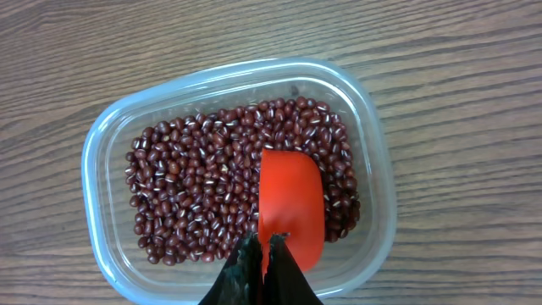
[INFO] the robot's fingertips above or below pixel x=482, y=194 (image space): Below
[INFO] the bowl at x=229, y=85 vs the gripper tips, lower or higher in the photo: Higher
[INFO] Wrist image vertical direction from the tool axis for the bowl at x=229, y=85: Up
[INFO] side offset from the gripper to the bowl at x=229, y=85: Left by 20mm
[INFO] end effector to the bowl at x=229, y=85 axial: 68mm
